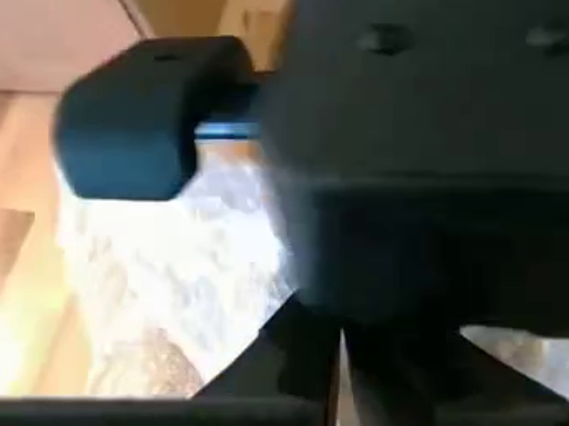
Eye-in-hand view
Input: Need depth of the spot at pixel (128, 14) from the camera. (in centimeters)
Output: 28.2 cm.
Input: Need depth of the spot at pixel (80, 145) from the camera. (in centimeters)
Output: 9.7 cm.
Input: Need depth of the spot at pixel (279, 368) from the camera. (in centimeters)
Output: 6.4 cm.
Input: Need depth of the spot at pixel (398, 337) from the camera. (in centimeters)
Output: 7.4 cm.
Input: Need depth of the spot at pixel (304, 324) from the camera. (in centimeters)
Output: 7.8 cm.
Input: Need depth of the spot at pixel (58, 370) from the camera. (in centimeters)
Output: 28.9 cm.
